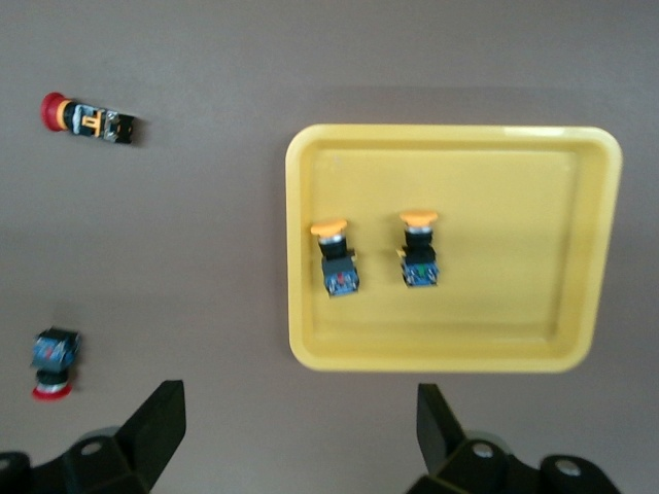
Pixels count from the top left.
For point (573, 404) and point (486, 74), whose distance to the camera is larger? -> Point (573, 404) is deeper.
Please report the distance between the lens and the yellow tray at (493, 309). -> Maybe 45.8 cm.
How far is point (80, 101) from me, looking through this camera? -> 41.0 cm, roughly.
